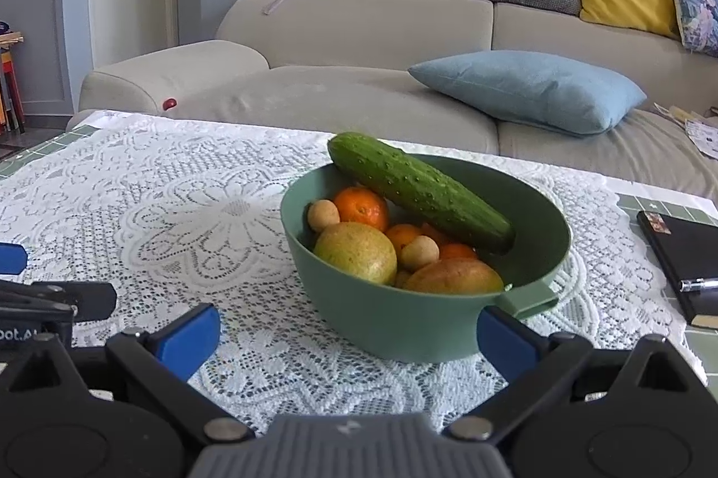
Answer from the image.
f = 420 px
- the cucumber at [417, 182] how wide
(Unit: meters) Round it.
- 0.04 meters
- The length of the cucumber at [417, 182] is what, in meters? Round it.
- 0.16 meters
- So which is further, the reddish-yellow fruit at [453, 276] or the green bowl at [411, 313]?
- the reddish-yellow fruit
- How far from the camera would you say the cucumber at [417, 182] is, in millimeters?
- 303 millimeters
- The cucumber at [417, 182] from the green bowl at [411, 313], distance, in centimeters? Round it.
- 13 centimeters
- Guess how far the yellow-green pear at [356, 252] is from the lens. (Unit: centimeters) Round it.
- 27 centimeters
